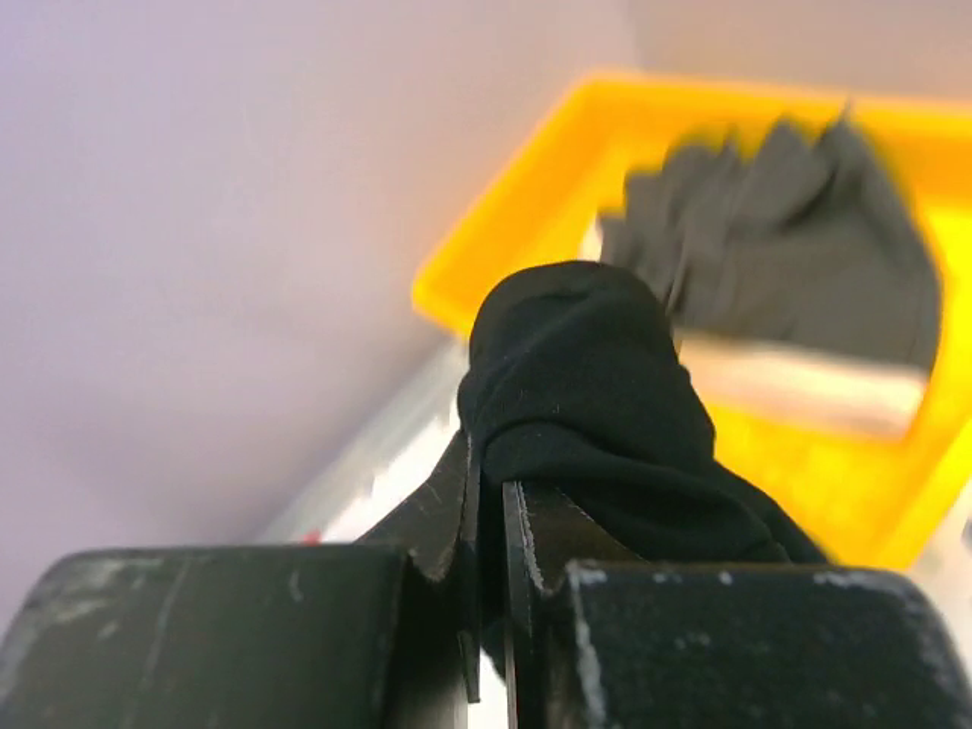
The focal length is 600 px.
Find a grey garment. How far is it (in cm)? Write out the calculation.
Location: (792, 243)
Edges: (627, 200), (927, 253)
Size in pixels = √((927 − 627)² + (253 − 200)²) = 305 px
Physical size ≈ 19.0 cm
Distance from the camera = focal length × physical size / size in pixels = 600 × 19.0 / 305 = 37.4 cm
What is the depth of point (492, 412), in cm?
12.4
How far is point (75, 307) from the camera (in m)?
0.384
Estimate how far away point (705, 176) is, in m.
0.416
